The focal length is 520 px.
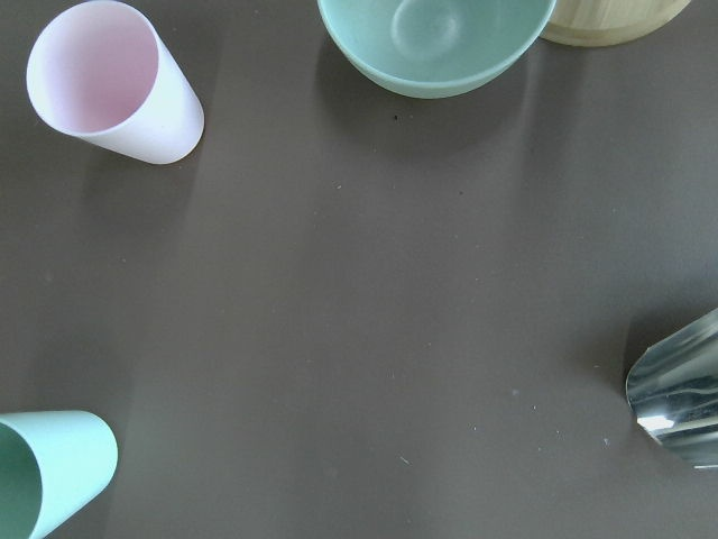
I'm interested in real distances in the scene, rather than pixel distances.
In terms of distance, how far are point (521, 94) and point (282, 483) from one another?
0.287 meters

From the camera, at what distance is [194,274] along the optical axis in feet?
1.125

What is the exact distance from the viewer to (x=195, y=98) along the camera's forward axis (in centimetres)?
33.8

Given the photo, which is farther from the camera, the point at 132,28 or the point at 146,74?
the point at 146,74

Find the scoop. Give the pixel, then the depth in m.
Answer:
(679, 393), 0.289 m

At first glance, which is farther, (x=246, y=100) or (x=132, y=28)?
(x=246, y=100)

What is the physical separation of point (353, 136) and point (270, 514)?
24.5 centimetres

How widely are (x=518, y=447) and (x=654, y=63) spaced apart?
25.1cm

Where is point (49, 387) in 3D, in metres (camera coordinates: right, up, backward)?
(-0.207, -0.080, -0.346)

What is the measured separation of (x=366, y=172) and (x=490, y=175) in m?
0.079

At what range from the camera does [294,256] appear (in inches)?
13.25

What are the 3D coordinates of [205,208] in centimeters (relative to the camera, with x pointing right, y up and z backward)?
(-10.3, 4.0, -34.7)

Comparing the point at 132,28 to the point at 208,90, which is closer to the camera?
the point at 132,28

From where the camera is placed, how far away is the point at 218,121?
13.87 inches

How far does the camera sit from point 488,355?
1.038ft

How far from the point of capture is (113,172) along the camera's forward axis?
0.357 metres

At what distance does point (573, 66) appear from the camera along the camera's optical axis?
32.9 centimetres

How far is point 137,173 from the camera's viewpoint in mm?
355
